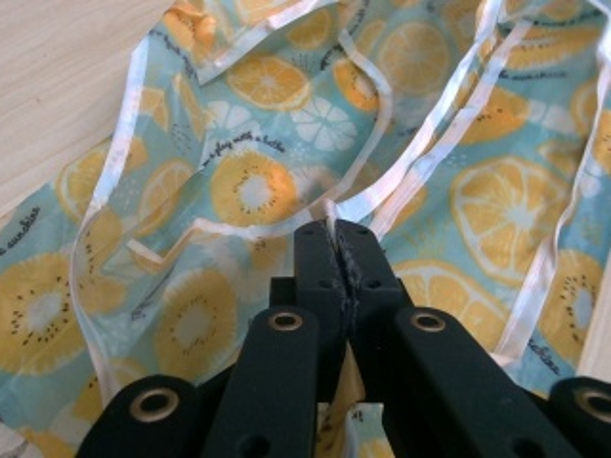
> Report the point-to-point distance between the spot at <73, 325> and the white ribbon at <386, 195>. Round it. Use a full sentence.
The distance of the spot at <73, 325> from the white ribbon at <386, 195> is about 14 centimetres.
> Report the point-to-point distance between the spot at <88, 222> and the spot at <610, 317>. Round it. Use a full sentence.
The distance of the spot at <88, 222> from the spot at <610, 317> is about 28 centimetres.
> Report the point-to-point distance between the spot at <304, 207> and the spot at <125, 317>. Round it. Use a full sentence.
The distance of the spot at <304, 207> from the spot at <125, 317> is about 10 centimetres.
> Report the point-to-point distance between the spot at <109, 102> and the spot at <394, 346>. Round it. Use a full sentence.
The distance of the spot at <109, 102> from the spot at <394, 346> is about 22 centimetres.
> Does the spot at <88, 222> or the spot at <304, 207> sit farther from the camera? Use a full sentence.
Measured from the camera, the farther of the spot at <88, 222> and the spot at <304, 207> is the spot at <304, 207>.
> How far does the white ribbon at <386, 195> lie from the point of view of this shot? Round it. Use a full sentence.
The white ribbon at <386, 195> appears at a camera distance of 18 centimetres.
